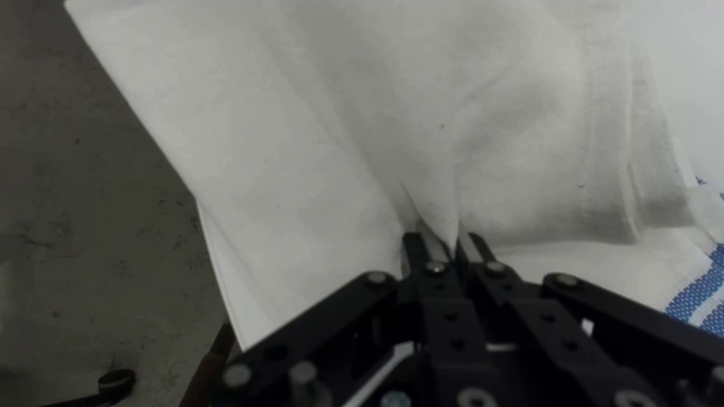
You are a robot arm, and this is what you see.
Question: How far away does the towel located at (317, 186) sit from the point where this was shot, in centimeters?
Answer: approximately 16.5 cm

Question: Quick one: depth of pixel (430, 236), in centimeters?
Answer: approximately 15.8 cm

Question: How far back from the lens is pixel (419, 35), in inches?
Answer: approximately 6.0 in

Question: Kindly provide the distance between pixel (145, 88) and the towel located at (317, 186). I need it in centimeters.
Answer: approximately 7.4 cm

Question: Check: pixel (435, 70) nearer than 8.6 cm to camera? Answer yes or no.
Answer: no

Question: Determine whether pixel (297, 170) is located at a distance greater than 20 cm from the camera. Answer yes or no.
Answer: no

